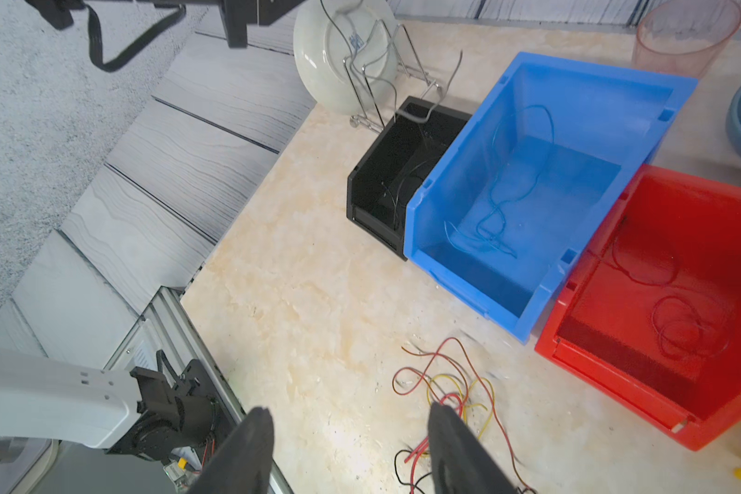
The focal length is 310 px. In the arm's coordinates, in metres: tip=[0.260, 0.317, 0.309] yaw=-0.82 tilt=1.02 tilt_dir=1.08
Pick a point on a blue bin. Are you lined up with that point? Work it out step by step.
Blue bin: at (503, 255)
Going straight down, the gripper lands at: (482, 409)
Error right in the picture ≈ 0.051 m
Error up in the picture ≈ 0.152 m
Picture right, in the arm's axes = (cos(yaw), sin(yaw)) = (cos(-0.82), sin(-0.82)) = (0.682, -0.731)
Picture up, in the arm's axes = (-sin(yaw), cos(yaw)) = (0.731, 0.682)
Move = error right × picture right + error up × picture up = 0.051 × (0.682, -0.731) + 0.152 × (0.731, 0.682) = (0.146, 0.066) m
New position = tip + move = (0.260, 0.317) + (0.146, 0.066) = (0.406, 0.383) m
Length of the move = √(0.146² + 0.066²) = 0.160 m
Lined up (within 0.02 m)? 0.160 ≥ 0.02, so no
